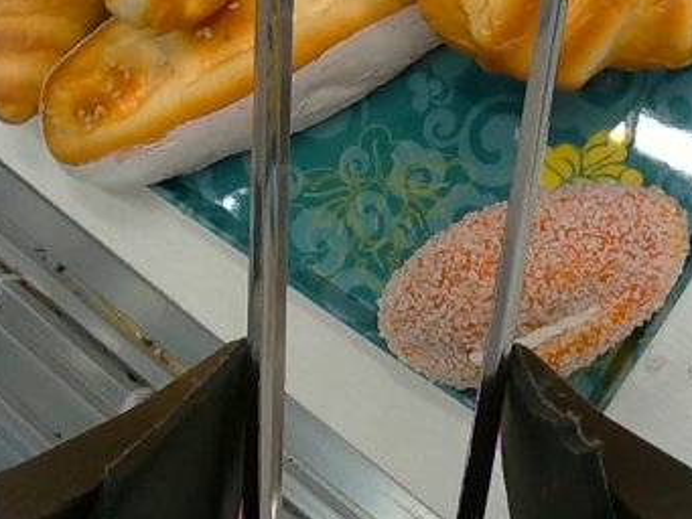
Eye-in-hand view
Dragging a cursor across the photo from the right edge to the left edge, which would it pass first, the croissant at 29,7 or the fake bread at 141,108? Answer: the fake bread
If this photo were flipped top to bottom, would the croissant at 29,7 appear to the left or right of the pink-topped bun at 609,244? Answer: left
With columns numbered from the right edge, is the column shift that would bring the pink-topped bun at 609,244 to the centre positive or negative? Answer: positive
If this photo were printed on thin paper, held up to a light and viewed from the back, on which side would the fake bread at 141,108 be: left or right? Answer: right
